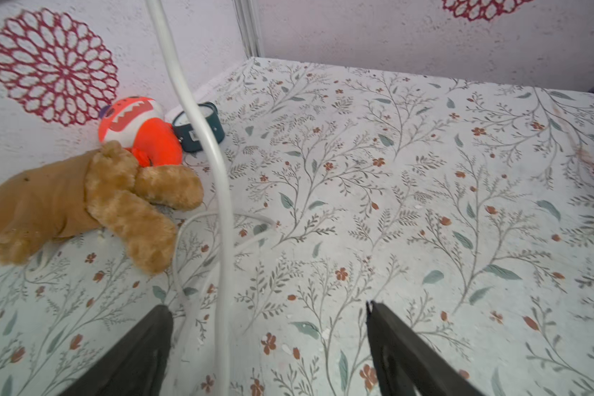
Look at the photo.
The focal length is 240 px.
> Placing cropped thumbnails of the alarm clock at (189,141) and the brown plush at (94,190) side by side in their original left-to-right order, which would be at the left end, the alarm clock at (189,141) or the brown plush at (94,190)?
the brown plush
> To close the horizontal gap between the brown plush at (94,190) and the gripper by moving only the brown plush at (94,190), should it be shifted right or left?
right
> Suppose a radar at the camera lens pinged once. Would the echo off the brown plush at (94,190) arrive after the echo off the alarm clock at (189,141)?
no
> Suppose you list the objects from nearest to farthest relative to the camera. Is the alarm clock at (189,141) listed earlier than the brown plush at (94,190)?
no
